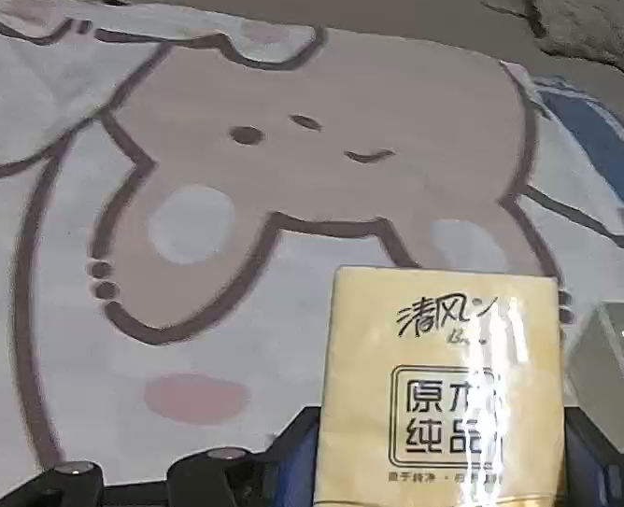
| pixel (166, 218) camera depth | 0.397 meters. |
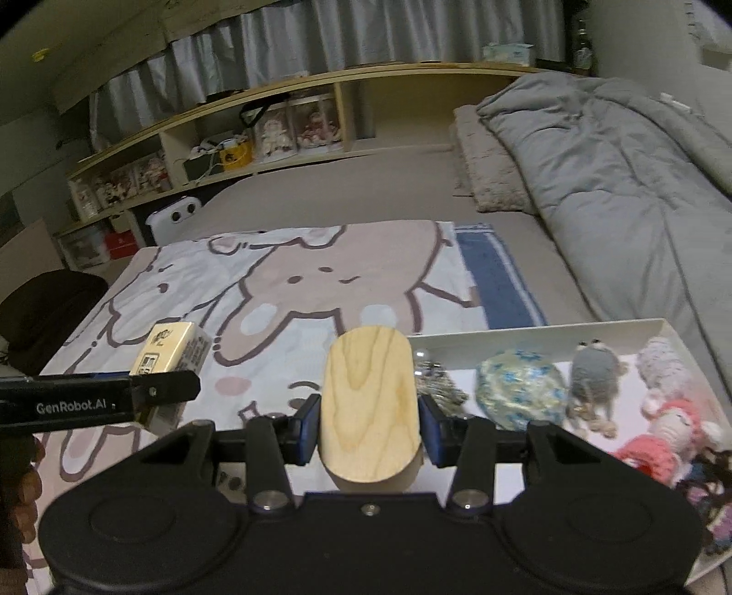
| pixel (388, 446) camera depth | 0.113 meters. |
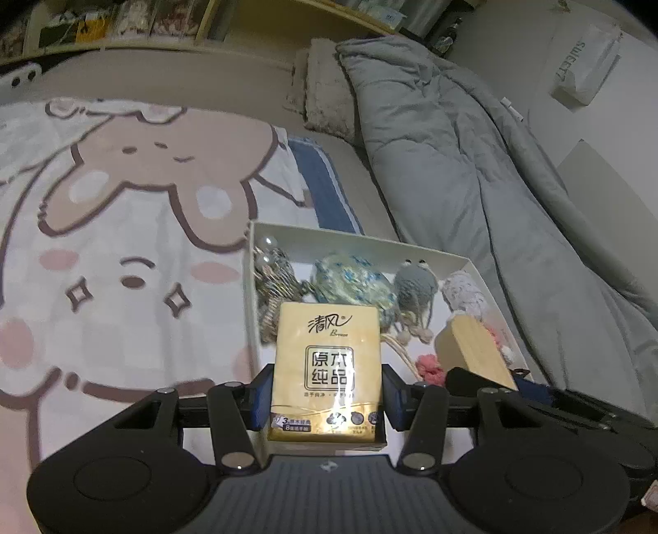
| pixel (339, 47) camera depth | 0.609 meters. |
